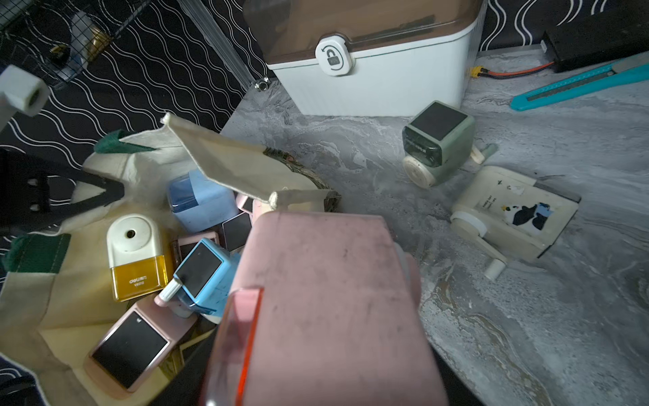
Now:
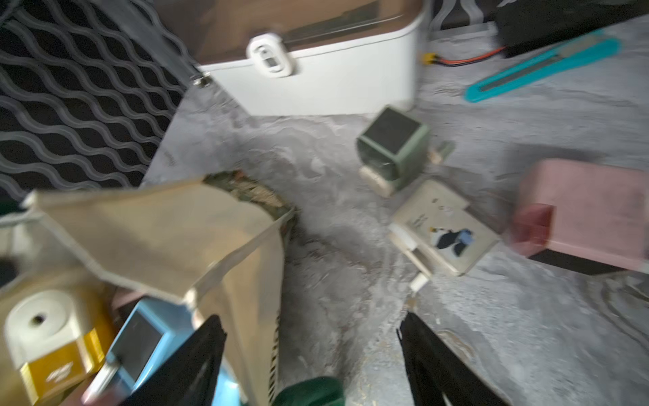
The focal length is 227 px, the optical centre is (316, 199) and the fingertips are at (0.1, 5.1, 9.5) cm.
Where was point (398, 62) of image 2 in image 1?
[448, 65]
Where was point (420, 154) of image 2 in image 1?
[464, 147]
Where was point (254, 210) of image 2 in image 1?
[305, 179]
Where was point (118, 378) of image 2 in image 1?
[182, 291]
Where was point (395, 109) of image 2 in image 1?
[443, 103]
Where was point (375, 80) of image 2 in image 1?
[424, 82]
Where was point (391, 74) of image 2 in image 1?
[440, 77]
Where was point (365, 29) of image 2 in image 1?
[421, 33]
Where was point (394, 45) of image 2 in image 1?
[447, 48]
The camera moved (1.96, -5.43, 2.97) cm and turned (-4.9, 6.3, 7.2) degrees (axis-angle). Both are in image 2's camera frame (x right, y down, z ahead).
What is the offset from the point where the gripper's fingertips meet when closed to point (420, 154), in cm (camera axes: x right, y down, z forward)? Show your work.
Same point in image 1: (464, 147)
Lens distortion: small
Without the rotation = (464, 147) rotated by (4.9, -6.3, -7.2) degrees = (426, 114)
Parallax in y = 114 - 154 = -40 px
Pixels from centre = 114 - 199 = -85 px
Depth = (focal length * move down - pixels from centre * move ahead) / parallax = (227 * (-5.43) - (-85) * 2.97) / (-40) = (-1232.61 - (-252.45)) / (-40) = -980.16 / (-40) = 24.5 cm
Right of the camera: about 11.2 cm
Down from the camera: about -4.5 cm
Offset = (right, down, depth) - fingertips = (11.2, -4.5, 24.5) - (0.1, 5.1, 9.5) = (11.1, -9.6, 15.0) cm
Between the fingers? no
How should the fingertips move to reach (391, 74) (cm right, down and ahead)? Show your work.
Same point in image 1: (440, 77)
Lens distortion: small
Without the rotation = (440, 77) rotated by (4.9, -6.3, -7.2) degrees = (398, 44)
Parallax in y = 44 - 74 = -30 px
Pixels from centre = 44 - 199 = -155 px
Depth = (focal length * move down - pixels from centre * move ahead) / parallax = (227 * (-5.43) - (-155) * 2.97) / (-30) = (-1232.61 - (-460.35)) / (-30) = -772.26 / (-30) = 25.7 cm
Right of the camera: about 8.6 cm
Down from the camera: about -13.2 cm
Offset = (right, down, depth) - fingertips = (8.6, -13.2, 25.7) - (0.1, 5.1, 9.5) = (8.5, -18.3, 16.2) cm
Between the fingers? no
